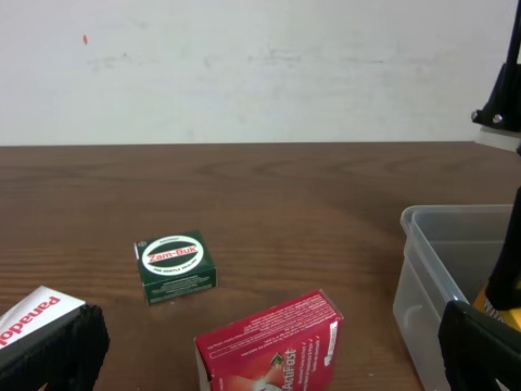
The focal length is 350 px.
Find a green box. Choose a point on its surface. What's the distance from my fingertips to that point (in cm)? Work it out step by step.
Where the fingertips would meet: pixel (262, 321), depth: about 9.5 cm
Green box: pixel (177, 267), depth: about 31.3 cm
Forward = object depth - fingertip depth = 31.3 - 9.5 = 21.8 cm
Right of the fingertips: about -7.8 cm
Down from the fingertips: about 3.0 cm
Total distance = sqrt(forward^2 + right^2 + down^2) = sqrt(21.8^2 + (-7.8)^2 + 3.0^2) = 23.3 cm
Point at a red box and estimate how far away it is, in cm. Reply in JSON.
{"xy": [268, 353], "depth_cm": 19.5}
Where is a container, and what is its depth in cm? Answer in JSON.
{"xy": [456, 234], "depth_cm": 28.1}
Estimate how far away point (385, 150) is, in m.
0.608
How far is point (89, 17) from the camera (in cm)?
50.3
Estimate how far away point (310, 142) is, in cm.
62.7
